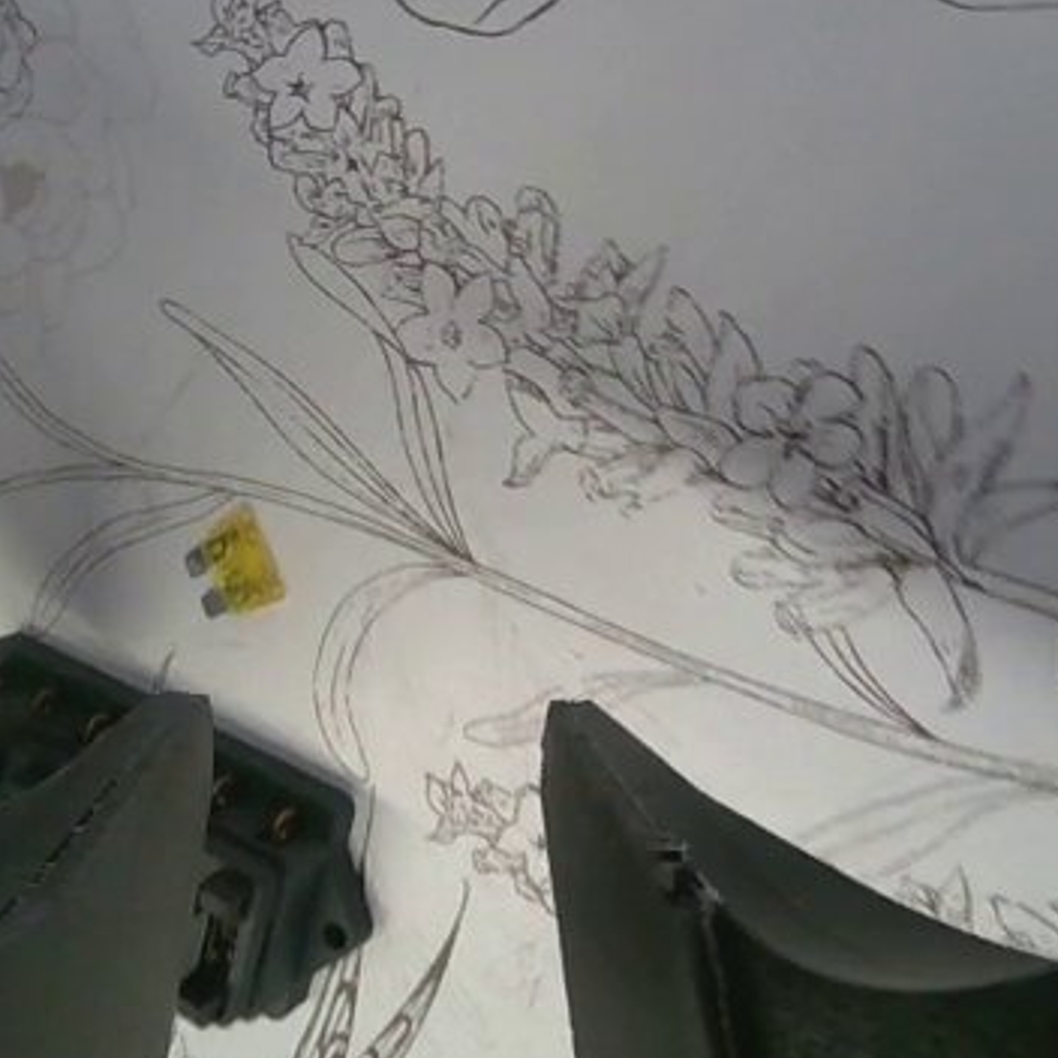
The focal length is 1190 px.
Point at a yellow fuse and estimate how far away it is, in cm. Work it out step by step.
Position in the image: (238, 560)
Opposite edges: (216, 524), (250, 611)
Size in pixels = √((250 − 216)² + (611 − 524)²) = 93 px
Actual size ≈ 1.9 cm
Distance from the camera = focal length × actual size / size in pixels = 1190 × 1.9 / 93 = 24.3 cm
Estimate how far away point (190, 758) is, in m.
0.130
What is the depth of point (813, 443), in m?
0.186
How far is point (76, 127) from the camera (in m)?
0.241
